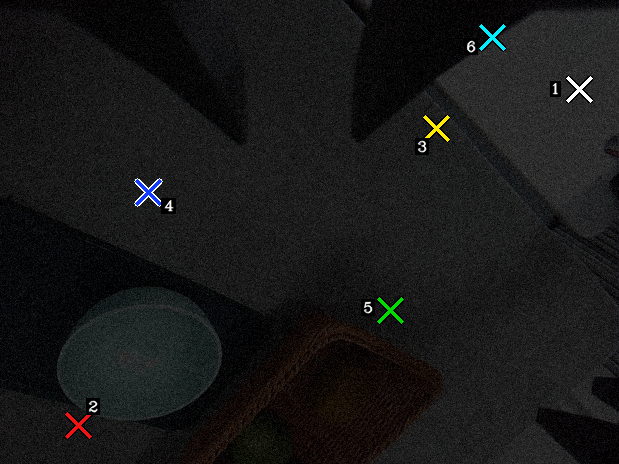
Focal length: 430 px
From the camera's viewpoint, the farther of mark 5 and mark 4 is mark 5.
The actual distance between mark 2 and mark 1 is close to 0.574 m.
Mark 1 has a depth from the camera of 0.403 m.
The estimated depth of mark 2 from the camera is 0.428 m.
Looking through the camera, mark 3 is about 0.381 m away.
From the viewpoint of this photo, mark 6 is 0.074 m away.
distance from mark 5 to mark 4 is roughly 0.283 m
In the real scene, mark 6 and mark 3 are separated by 0.324 m, point to point.
